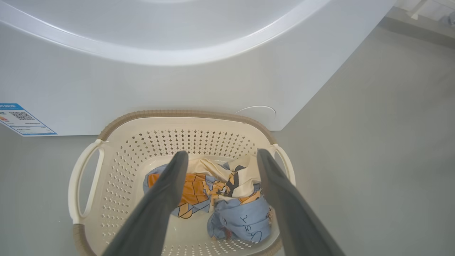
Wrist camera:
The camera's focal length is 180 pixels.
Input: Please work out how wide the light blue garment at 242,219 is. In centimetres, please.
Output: 5.5
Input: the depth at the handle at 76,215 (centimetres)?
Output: 18.8
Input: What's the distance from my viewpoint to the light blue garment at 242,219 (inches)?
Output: 9.6
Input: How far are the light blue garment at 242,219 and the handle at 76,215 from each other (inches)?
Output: 7.9
